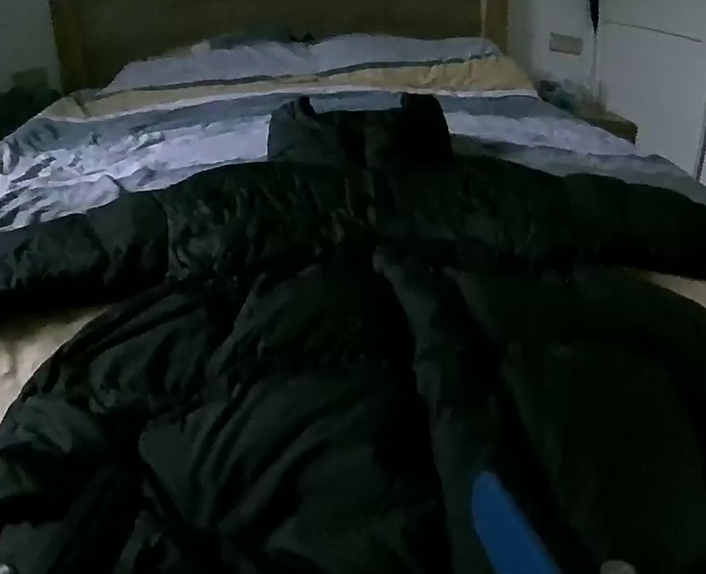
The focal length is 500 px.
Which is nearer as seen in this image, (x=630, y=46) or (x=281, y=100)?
(x=281, y=100)

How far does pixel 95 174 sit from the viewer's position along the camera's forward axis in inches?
33.69

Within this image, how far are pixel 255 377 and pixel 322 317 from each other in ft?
0.195

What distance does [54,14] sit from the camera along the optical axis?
61.54 inches

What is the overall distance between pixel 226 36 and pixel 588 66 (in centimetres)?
160.7

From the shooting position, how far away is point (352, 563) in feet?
0.575

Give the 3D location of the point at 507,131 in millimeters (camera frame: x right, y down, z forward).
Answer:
(344, -346, 1044)

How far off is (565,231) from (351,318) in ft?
0.888

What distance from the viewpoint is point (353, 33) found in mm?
1728

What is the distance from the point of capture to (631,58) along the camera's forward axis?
173.7cm

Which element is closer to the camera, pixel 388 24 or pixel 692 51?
pixel 692 51

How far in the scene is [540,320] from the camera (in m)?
0.321

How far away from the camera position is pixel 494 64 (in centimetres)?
158.8

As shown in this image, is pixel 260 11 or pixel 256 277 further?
pixel 260 11

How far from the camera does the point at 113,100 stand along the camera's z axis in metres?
1.474

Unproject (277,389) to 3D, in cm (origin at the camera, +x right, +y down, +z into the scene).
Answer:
(-3.9, 5.3, 25.5)

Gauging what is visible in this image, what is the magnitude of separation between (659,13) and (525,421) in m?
2.022
